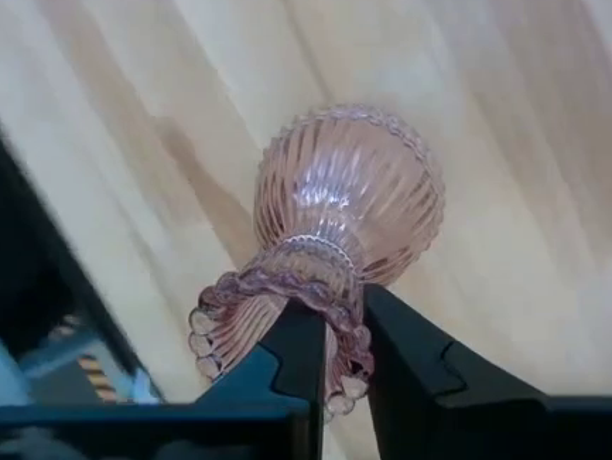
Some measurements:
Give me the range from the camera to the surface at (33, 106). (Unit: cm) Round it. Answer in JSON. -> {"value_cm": 25}
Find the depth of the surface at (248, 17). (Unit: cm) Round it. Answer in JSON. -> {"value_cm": 19}
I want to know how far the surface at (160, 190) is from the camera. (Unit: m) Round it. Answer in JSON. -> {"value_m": 0.24}
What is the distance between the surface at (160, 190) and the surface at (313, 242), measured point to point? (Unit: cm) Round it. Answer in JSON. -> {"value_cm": 15}
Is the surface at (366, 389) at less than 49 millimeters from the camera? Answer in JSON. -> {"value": false}
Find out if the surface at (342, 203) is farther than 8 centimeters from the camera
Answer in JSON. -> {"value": true}
